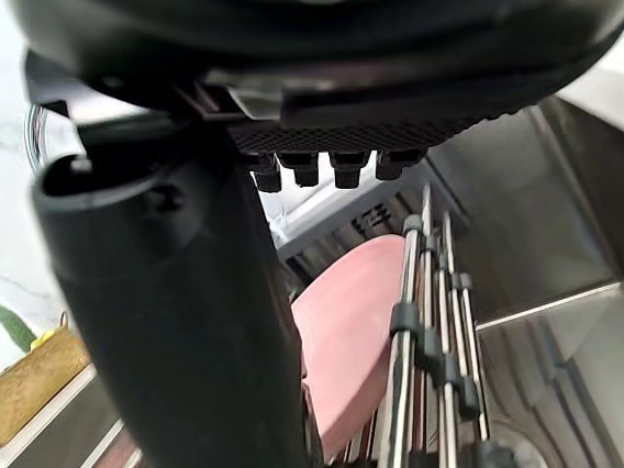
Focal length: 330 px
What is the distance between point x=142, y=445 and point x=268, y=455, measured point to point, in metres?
about 0.024m
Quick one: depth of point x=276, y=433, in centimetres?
about 6.6cm
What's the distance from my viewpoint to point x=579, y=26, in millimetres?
about 41mm
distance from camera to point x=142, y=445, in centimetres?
about 6.0cm
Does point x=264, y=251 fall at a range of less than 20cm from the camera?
yes
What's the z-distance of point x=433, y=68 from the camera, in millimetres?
about 46mm
